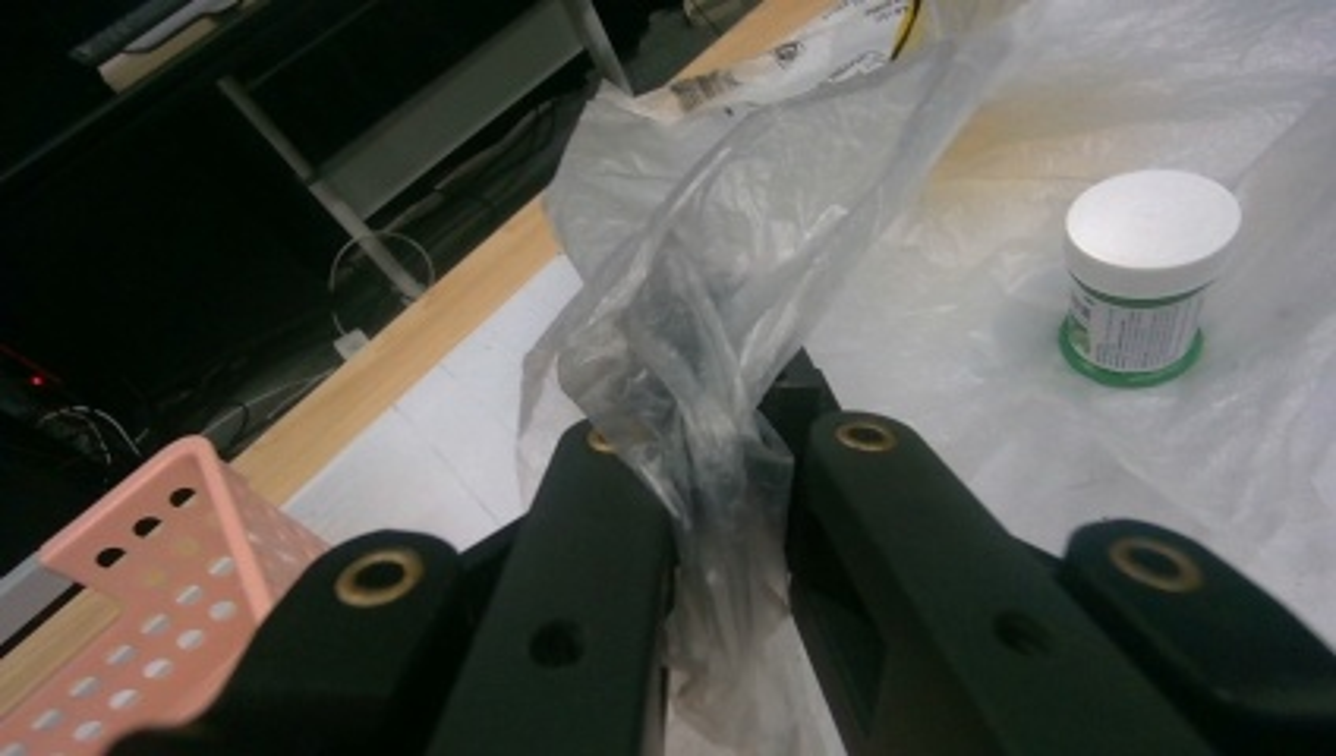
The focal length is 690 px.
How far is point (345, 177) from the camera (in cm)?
148.1
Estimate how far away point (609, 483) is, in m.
0.07
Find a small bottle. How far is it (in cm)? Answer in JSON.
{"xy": [1151, 222], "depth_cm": 18.7}
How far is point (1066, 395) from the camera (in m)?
0.22
